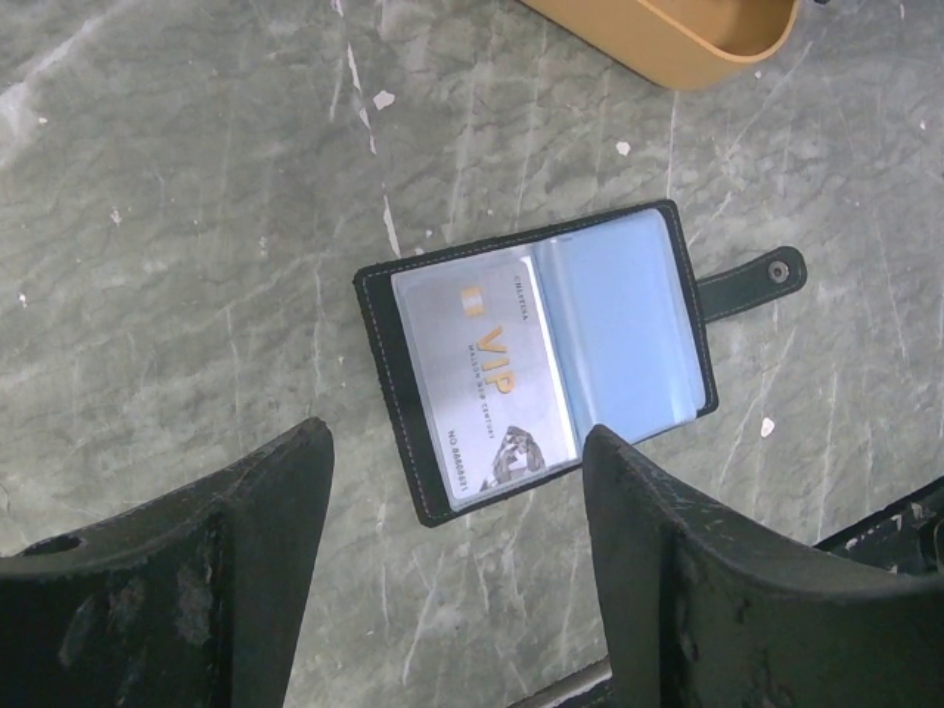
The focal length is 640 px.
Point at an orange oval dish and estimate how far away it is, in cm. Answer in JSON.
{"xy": [680, 40], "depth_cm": 25.7}
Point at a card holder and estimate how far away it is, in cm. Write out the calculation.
Position in the image: (537, 325)
Edge pixels: (566, 223), (621, 434)
Apparent size = sqrt((621 - 566)**2 + (434 - 223)**2) = 218 px
Actual size ~ 9.5 cm
Depth = focal length * actual size / apparent size = 640 * 9.5 / 218 = 27.9 cm
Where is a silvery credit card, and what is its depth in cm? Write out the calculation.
Position in the image: (468, 298)
Edge pixels: (459, 260), (515, 483)
Apparent size = sqrt((515 - 459)**2 + (483 - 260)**2) = 230 px
Actual size ~ 9.3 cm
Depth = focal length * actual size / apparent size = 640 * 9.3 / 230 = 25.9 cm
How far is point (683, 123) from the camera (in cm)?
30.6
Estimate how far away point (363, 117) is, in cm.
24.4
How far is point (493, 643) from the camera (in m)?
0.266
